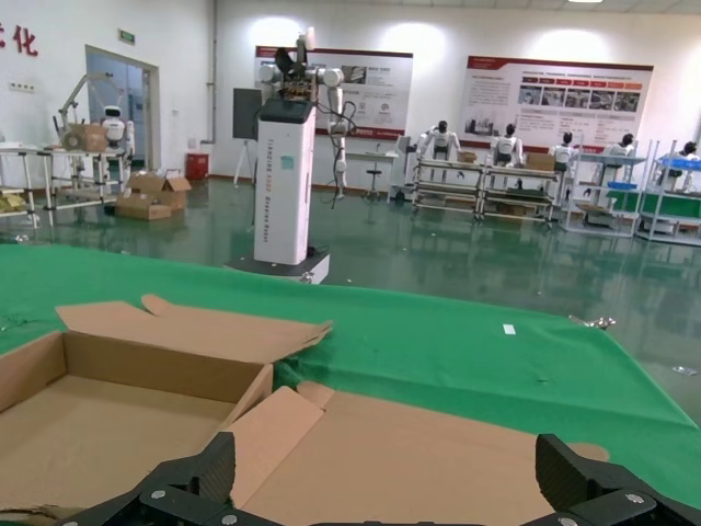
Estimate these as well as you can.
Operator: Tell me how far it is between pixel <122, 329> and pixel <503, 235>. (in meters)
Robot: roughly 5.141 m
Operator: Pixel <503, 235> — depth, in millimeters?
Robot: That's 5198 mm.
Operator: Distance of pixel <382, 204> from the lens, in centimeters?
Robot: Roughly 636.6 cm.
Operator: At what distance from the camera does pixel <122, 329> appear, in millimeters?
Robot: Depth: 532 mm.
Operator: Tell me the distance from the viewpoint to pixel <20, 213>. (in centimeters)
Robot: Close to 378.2 cm.
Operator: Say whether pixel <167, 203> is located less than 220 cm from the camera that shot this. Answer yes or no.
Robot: no
